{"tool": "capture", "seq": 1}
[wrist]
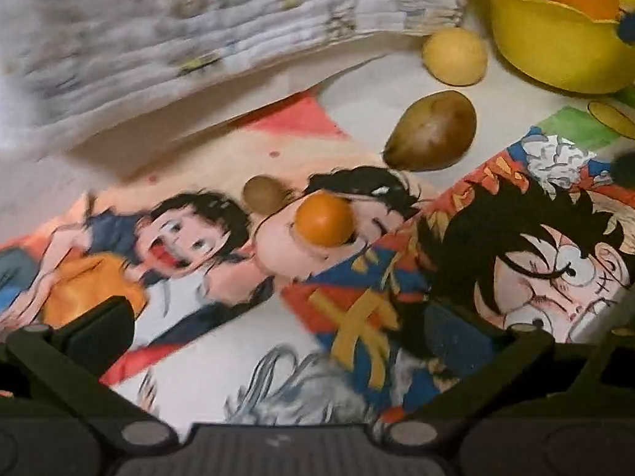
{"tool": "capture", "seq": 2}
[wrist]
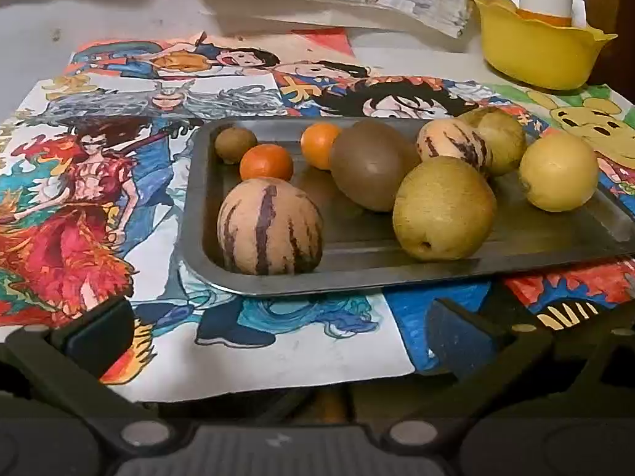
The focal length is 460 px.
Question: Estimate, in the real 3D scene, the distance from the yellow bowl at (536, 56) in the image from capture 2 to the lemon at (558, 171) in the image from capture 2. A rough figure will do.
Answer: 33 cm.

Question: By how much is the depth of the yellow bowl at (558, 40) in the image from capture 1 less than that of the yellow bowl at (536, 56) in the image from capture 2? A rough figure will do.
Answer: 17 cm.

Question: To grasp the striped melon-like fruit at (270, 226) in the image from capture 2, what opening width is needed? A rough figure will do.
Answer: 5 cm.

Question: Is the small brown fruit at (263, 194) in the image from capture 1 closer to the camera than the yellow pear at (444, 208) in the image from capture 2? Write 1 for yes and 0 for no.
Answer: 0

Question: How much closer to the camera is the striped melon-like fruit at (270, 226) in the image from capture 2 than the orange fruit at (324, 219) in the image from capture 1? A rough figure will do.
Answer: 6 cm.

